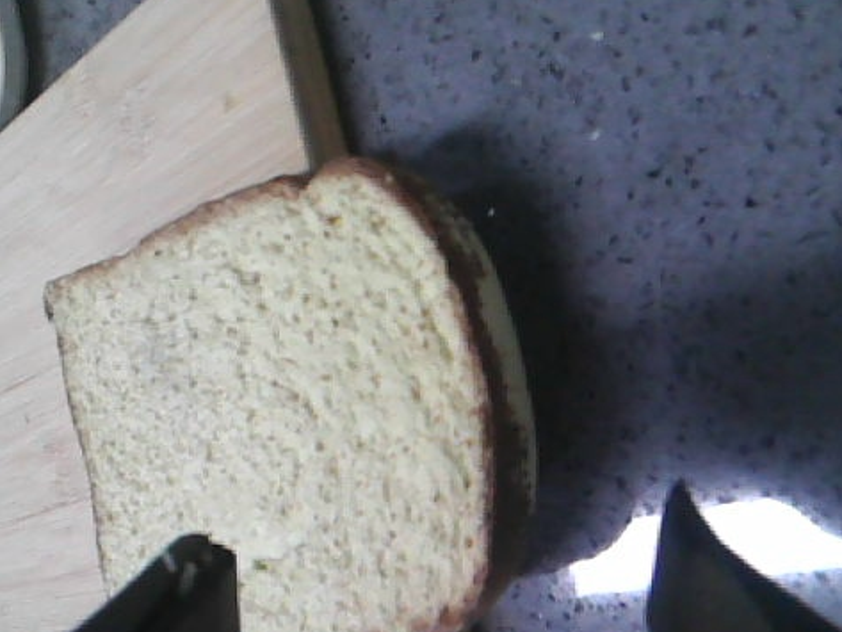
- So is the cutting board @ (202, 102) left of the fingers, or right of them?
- From what I can see, left.
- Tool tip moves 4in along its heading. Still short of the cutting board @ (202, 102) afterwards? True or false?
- true
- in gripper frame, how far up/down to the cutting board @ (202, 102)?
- Shift 2.0in up.
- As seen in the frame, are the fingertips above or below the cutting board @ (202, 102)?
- The fingertips appear below the cutting board @ (202, 102) in the frame.
